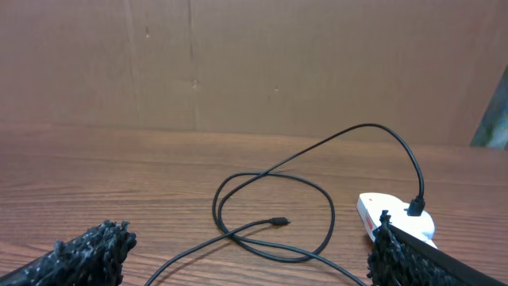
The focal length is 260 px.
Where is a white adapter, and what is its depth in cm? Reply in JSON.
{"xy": [375, 202], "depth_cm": 36.0}
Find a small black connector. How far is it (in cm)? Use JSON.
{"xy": [417, 205], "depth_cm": 29.0}
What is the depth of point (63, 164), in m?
0.49
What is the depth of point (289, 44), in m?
0.56
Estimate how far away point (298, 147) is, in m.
0.58
